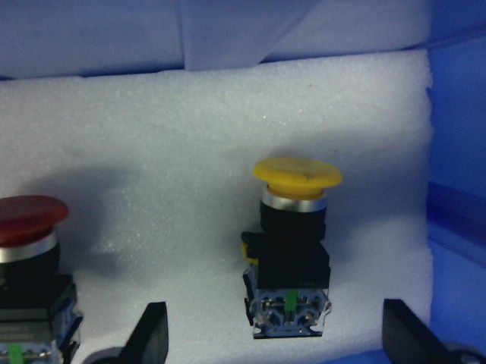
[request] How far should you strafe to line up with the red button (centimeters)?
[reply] Left by 10 centimetres.
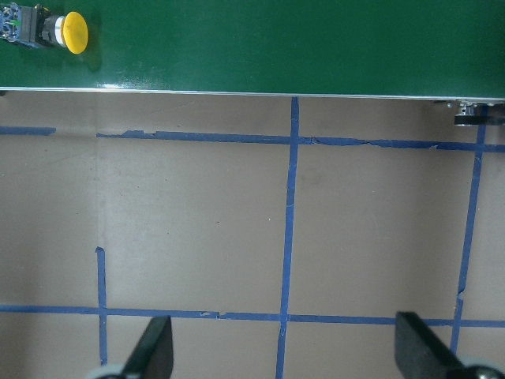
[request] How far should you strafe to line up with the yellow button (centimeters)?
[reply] Left by 19 centimetres.
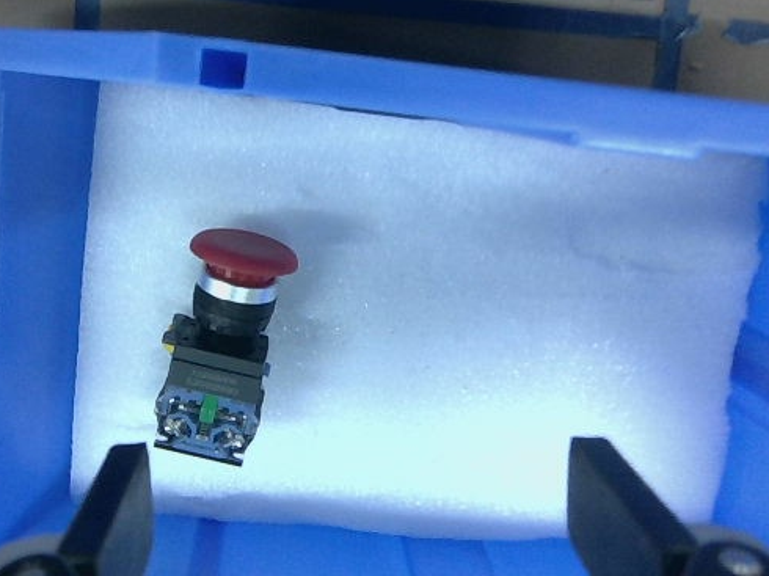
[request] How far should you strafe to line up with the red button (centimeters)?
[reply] Left by 3 centimetres.
